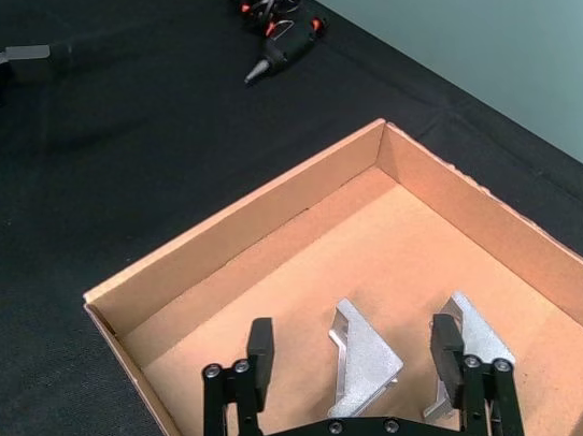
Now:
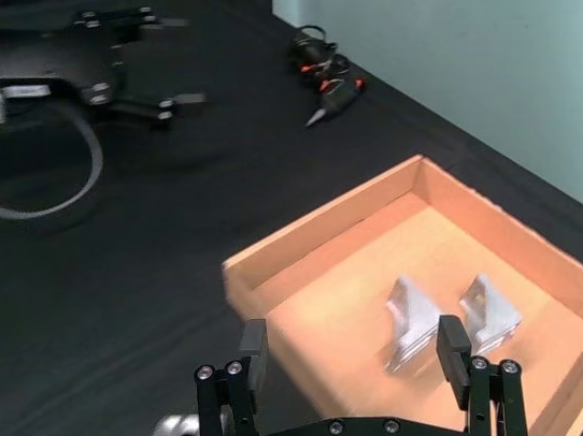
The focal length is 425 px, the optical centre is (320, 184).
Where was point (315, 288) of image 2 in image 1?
[233, 312]
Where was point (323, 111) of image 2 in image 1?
[265, 62]
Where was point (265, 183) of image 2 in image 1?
[182, 162]
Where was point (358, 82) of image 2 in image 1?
[315, 23]
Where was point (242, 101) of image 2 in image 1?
[166, 53]
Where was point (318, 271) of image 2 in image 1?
[240, 286]
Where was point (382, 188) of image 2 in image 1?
[330, 166]
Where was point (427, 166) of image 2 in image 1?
[393, 134]
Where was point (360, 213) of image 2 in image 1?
[302, 200]
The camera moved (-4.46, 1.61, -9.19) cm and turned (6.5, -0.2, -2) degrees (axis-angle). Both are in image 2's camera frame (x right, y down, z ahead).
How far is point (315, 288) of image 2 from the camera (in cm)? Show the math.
Same point in image 1: (233, 312)
Lens distortion: small
With the camera's turn undone = (233, 312) rotated by (-6.5, 0.2, 2) degrees = (225, 363)
Parallax in x = 225 - 315 = -90 px
Pixels from centre = 225 - 320 = -95 px
Depth = (focal length × move right - pixels from centre × move ahead) / parallax = (425 × (-4.46) - (-95) × (-9.19)) / (-90) = (-1895.5 - 873.05) / (-90) = -2768.55 / (-90) = 30.8 cm
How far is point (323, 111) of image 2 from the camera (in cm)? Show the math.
Same point in image 1: (265, 62)
Lens distortion: small
With the camera's turn undone = (265, 62) rotated by (-6.5, 0.2, 2) degrees = (271, 111)
Parallax in x = 271 - 323 = -52 px
Pixels from centre = 271 - 320 = -49 px
Depth = (focal length × move right - pixels from centre × move ahead) / parallax = (425 × (-4.46) - (-49) × (-9.19)) / (-52) = (-1895.5 - 450.31) / (-52) = -2345.81 / (-52) = 45.1 cm
